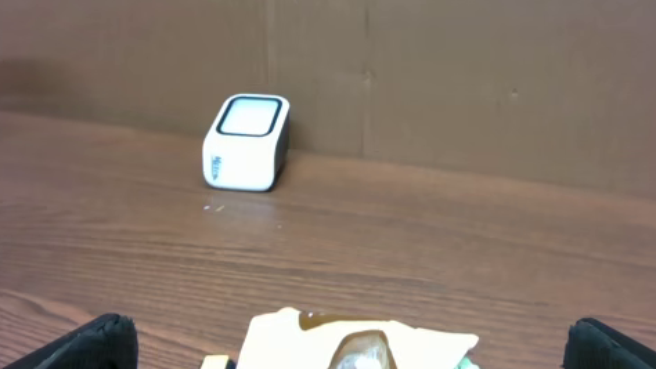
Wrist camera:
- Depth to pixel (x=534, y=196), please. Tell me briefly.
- I'd say 53.4 centimetres.
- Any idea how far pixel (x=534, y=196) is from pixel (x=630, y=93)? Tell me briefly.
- I'd say 15.8 centimetres.
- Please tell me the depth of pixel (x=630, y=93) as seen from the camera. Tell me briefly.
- Somewhere near 48.8 centimetres.
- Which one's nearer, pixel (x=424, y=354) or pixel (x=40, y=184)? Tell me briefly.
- That's pixel (x=424, y=354).
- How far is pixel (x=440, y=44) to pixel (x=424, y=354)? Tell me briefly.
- Around 40.2 centimetres, point to point.
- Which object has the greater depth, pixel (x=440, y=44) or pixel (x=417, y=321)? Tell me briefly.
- My answer is pixel (x=440, y=44).
